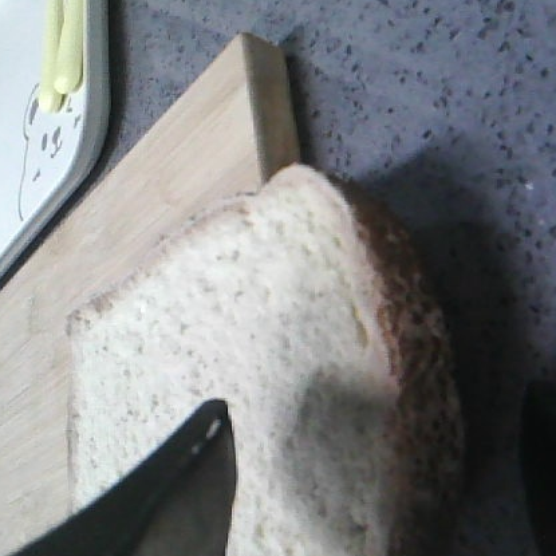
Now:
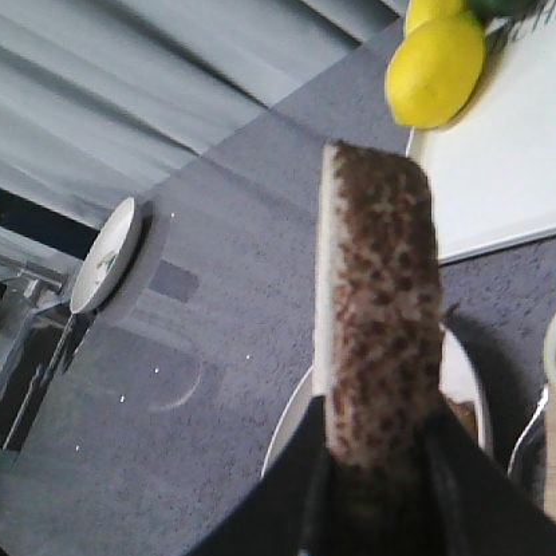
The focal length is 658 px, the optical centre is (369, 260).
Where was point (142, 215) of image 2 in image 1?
out of view
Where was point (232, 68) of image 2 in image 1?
out of view
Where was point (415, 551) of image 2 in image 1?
on the gripper
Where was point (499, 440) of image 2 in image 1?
out of view
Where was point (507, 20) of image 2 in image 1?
out of view
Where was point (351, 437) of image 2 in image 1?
moved
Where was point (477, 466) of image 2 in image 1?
on the gripper
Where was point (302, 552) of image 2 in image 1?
on the gripper
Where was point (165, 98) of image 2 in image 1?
out of view
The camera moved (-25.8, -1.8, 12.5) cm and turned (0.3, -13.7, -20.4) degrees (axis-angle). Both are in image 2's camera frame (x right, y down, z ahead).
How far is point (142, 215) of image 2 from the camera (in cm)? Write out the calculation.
Same point in image 1: out of view, so can't triangulate
Depth by eye ~ 112.7 cm
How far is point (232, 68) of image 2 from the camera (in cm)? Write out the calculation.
Same point in image 1: out of view, so can't triangulate
Depth by eye ~ 82.2 cm
